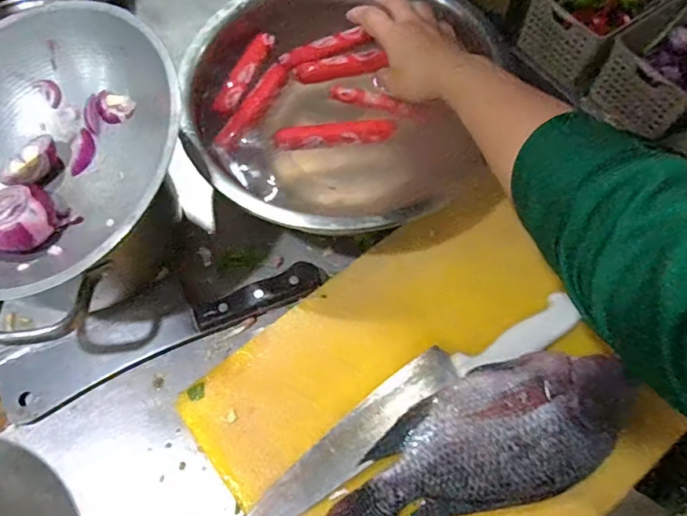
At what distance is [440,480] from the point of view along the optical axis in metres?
0.402

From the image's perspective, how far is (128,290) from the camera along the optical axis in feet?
1.691

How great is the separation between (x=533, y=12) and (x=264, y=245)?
80.4 centimetres

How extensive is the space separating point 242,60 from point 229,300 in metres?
0.261

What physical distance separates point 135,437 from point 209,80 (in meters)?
0.365

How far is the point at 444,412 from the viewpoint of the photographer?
1.356 feet

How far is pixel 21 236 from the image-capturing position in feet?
1.356

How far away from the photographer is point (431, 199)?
51.9 cm

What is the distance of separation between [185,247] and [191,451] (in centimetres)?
20.9

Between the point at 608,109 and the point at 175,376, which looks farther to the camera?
the point at 608,109

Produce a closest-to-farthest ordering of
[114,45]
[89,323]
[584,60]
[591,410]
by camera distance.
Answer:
[591,410]
[114,45]
[89,323]
[584,60]

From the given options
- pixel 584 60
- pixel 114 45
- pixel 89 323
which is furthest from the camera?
pixel 584 60

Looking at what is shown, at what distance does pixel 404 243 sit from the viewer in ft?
1.716

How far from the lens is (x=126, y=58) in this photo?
452mm

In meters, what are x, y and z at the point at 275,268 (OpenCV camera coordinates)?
(-0.074, 0.012, 0.531)

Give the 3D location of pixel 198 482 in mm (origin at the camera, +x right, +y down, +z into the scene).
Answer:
(-133, 204, 444)

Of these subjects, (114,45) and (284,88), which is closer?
(114,45)

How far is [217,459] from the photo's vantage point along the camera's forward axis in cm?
43.0

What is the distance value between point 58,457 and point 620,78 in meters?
1.062

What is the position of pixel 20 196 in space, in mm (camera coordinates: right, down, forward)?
(-280, -53, 422)

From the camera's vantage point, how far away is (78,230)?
1.445 ft

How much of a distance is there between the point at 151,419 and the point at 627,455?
427 millimetres

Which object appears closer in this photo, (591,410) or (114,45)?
(591,410)
